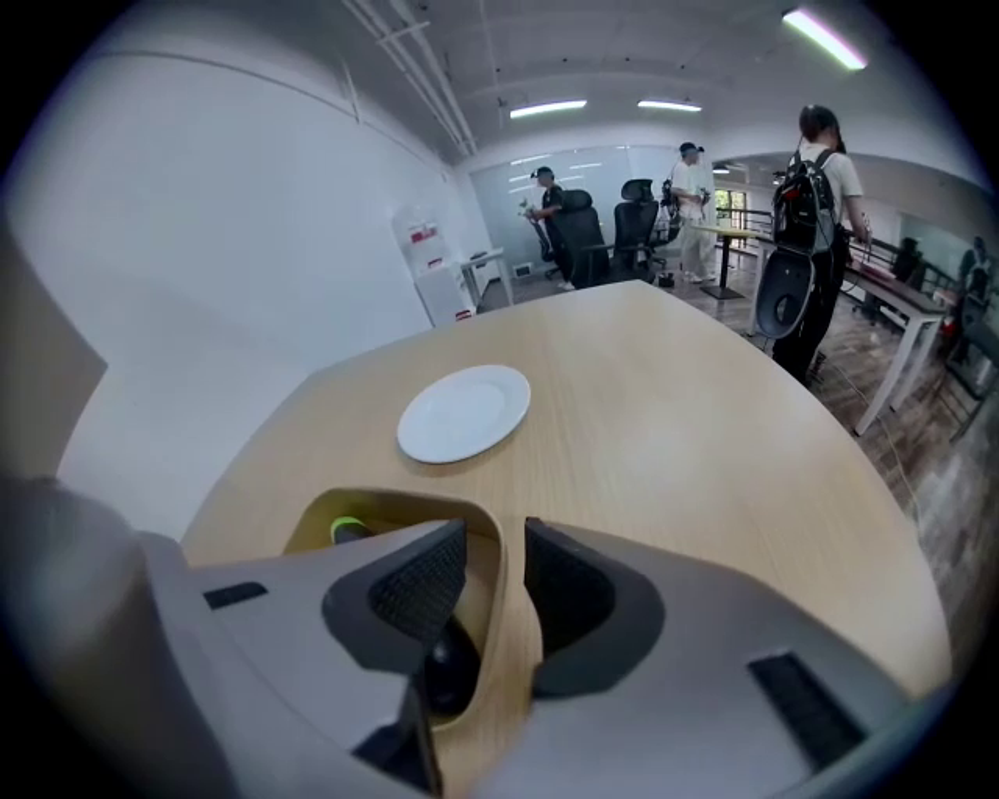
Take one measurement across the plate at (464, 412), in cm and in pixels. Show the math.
Actual span ≈ 15.1 cm
Edges: (398, 446), (527, 382)
Span in the image = √((527 − 398)² + (446 − 382)²) = 144 px
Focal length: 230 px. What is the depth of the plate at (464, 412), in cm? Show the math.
Depth = focal length × actual span ÷ span in the image = 230 × 15.1 ÷ 144 = 24.1 cm
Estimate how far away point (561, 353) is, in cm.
29.6
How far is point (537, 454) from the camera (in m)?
0.187
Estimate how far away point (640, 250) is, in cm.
154.8
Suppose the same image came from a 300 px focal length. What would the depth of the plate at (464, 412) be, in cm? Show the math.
Depth = focal length × actual span ÷ span in the image = 300 × 15.1 ÷ 144 = 31.5 cm
